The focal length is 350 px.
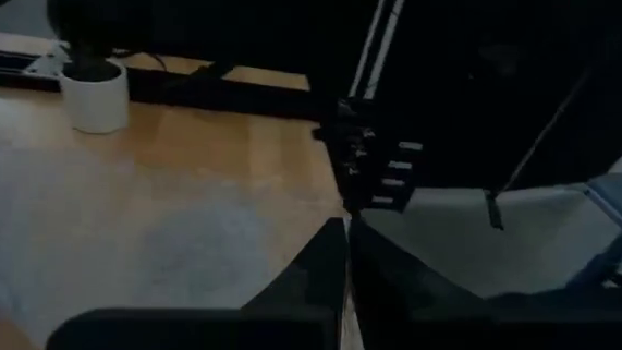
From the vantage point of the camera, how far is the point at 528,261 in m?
1.50

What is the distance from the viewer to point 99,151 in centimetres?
43.7

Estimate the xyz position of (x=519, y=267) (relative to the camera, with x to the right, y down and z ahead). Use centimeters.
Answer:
(86.4, 38.5, 145.7)

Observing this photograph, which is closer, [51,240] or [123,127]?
[51,240]

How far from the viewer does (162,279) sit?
32.6cm

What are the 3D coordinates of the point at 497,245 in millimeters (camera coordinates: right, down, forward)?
(810, 308, 1527)

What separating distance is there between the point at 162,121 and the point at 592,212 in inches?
86.87

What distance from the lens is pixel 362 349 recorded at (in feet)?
1.04

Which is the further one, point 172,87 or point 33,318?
point 172,87

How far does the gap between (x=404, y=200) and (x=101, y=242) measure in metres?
0.56

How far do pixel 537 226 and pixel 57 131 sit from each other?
1894 millimetres

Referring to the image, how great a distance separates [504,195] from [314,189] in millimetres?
1669

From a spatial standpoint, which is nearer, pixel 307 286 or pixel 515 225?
pixel 307 286

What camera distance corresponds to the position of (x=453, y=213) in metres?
1.62

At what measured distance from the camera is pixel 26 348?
26.1 cm

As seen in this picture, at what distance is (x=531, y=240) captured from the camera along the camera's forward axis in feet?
5.24

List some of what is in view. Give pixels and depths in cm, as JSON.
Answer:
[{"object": "small white cup", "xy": [95, 93], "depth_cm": 42.8}]

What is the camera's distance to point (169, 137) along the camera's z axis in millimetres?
487
